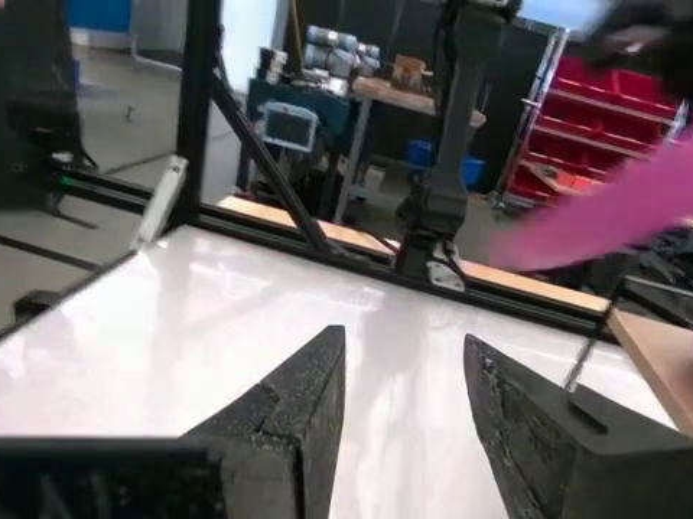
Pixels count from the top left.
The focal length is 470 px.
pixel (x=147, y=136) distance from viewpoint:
374.4 cm
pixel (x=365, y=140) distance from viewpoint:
277.7 cm
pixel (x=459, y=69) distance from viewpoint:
62.1 cm
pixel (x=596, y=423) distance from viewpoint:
6.1 cm
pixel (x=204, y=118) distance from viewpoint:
64.4 cm
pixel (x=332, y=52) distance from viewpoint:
246.4 cm
